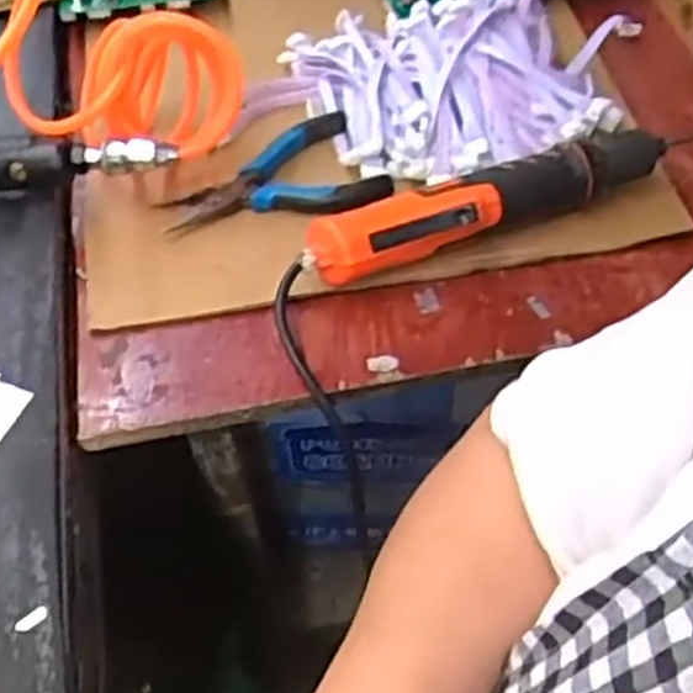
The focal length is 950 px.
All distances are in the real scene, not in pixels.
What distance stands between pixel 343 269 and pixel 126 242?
0.15 m

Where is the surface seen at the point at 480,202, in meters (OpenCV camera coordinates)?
(0.081, -0.087, 0.589)

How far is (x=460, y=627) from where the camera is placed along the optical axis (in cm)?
33.4

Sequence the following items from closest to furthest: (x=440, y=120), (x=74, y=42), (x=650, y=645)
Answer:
(x=650, y=645) < (x=440, y=120) < (x=74, y=42)

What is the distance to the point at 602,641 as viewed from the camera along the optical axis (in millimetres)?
291

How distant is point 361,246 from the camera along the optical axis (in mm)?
569

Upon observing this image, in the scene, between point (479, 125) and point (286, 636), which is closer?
point (479, 125)

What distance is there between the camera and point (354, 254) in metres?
0.57

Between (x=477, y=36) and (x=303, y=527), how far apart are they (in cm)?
62.3

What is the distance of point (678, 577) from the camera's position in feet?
0.88

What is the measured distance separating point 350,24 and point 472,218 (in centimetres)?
26.4

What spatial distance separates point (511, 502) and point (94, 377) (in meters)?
0.29

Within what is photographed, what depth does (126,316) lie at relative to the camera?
1.936 feet

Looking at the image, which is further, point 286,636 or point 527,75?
point 286,636

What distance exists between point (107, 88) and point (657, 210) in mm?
370

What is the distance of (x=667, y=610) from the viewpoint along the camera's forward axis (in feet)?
0.89

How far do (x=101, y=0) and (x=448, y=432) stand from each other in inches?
20.17

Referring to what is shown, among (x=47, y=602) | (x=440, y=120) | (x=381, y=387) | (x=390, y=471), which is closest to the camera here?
(x=47, y=602)

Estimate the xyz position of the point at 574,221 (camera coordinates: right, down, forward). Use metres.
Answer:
(0.147, -0.081, 0.630)

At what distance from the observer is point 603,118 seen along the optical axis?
685 mm

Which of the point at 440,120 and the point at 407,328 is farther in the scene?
the point at 440,120

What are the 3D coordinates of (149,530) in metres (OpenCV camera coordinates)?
(-0.212, 0.198, 1.013)

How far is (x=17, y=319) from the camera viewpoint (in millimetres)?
561
